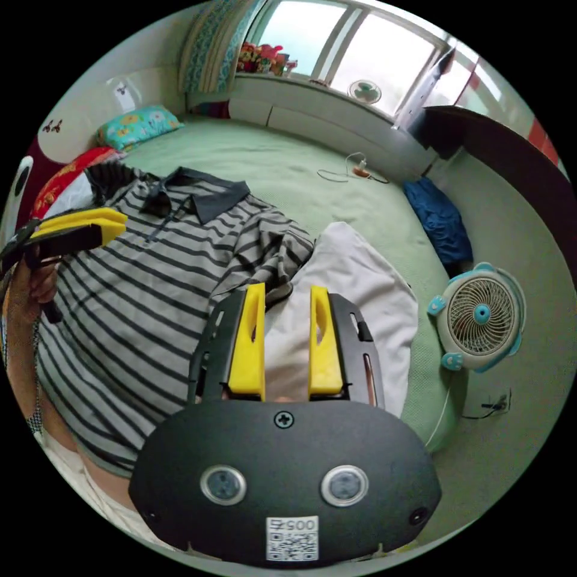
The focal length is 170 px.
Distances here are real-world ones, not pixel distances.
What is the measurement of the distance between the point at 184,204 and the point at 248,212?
187 millimetres

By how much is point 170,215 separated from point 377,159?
5.363 feet

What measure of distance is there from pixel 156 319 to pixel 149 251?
17.7cm

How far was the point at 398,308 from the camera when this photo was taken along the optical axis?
0.327 metres

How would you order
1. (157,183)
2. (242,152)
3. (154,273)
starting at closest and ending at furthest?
1. (154,273)
2. (157,183)
3. (242,152)

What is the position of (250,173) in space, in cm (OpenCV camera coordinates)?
(-16.1, -46.2, 56.1)

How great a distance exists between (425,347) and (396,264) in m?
0.297

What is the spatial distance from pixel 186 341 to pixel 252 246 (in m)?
0.223

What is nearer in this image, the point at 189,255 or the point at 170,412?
the point at 170,412

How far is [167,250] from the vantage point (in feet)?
1.062

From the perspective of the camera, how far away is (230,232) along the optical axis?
370 millimetres

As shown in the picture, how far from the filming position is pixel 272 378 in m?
0.187

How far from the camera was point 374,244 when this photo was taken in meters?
0.530

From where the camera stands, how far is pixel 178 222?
36.7cm

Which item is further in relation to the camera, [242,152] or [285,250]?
[242,152]

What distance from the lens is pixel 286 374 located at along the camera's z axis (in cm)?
19.0

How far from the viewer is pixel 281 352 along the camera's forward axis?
0.200m

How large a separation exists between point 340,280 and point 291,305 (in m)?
0.093

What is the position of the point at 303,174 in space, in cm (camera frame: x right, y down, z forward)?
(5.5, -54.5, 68.0)

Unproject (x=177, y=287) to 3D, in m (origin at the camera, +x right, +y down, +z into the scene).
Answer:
(-0.229, -0.005, 0.290)

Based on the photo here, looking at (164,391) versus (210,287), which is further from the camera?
(210,287)

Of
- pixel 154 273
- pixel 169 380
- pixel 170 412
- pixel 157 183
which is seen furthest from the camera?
pixel 157 183

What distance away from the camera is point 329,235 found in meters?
0.304
